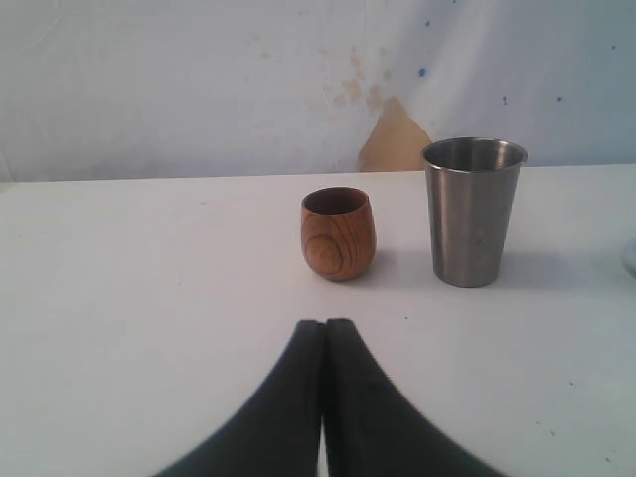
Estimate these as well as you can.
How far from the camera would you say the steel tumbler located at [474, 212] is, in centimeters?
Approximately 40.8 cm.
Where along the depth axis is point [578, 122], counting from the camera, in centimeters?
Approximately 72.7 cm.
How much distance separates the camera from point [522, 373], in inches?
Approximately 14.3 in.
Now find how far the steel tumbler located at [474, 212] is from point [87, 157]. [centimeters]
Approximately 68.1 cm.
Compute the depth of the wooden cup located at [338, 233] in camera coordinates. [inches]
Approximately 17.4 in.
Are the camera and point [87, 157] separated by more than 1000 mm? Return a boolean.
False
